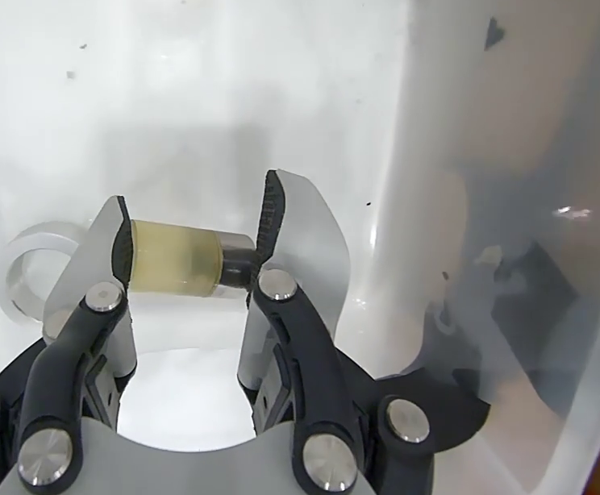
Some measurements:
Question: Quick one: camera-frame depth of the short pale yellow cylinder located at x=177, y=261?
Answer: About 0.121 m.

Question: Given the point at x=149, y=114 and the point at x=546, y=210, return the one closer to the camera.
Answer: Pretty sure it's the point at x=546, y=210.

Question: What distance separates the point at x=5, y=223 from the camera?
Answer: Roughly 0.146 m.

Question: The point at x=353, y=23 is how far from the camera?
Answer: I'd say 0.149 m.

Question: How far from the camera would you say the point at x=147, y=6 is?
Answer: About 0.129 m.

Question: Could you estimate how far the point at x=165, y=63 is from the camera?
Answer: Looks like 0.138 m.

